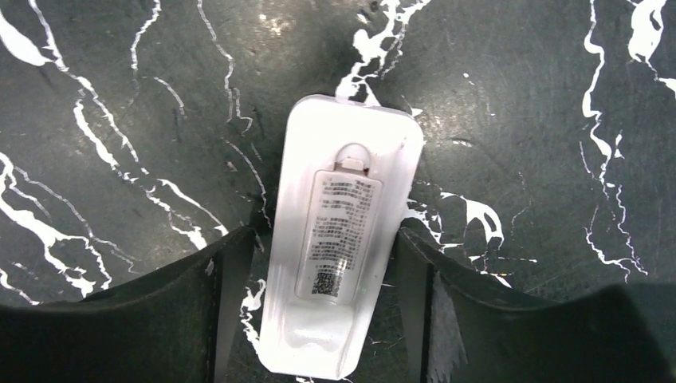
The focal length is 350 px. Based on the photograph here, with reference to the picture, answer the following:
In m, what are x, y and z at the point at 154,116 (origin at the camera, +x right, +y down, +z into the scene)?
(-0.072, -0.030, 0.134)

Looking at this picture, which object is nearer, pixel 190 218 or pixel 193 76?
pixel 193 76

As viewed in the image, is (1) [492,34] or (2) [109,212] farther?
(2) [109,212]

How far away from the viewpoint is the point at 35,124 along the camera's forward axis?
134 millimetres

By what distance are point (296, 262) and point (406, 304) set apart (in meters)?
0.045

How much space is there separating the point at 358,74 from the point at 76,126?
4.43 inches

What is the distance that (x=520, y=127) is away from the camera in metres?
0.137

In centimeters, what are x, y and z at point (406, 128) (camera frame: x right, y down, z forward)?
(2.3, -2.3, 11.9)

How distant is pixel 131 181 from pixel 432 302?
12.9cm

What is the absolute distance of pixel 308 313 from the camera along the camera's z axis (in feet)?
0.484

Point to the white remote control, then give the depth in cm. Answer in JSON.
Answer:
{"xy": [338, 239], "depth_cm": 13.1}

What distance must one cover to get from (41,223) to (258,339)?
114 millimetres

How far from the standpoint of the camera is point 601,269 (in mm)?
166

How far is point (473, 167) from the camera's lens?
144 millimetres

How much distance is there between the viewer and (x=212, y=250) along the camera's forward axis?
113 millimetres

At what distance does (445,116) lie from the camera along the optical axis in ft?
0.444

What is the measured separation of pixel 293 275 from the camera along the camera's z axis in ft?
0.459

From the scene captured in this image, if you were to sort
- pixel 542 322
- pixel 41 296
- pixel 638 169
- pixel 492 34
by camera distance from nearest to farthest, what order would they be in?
pixel 542 322 < pixel 492 34 < pixel 638 169 < pixel 41 296
